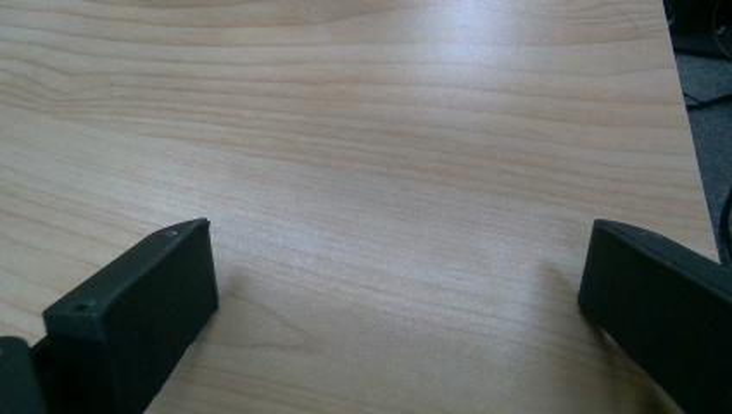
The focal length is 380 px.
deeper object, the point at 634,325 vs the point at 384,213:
The point at 384,213.
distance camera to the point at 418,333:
92 mm.
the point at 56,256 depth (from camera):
101 mm.
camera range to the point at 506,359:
89 mm.
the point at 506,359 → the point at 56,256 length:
121 mm.
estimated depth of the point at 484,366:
88 mm.
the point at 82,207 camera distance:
108 mm.
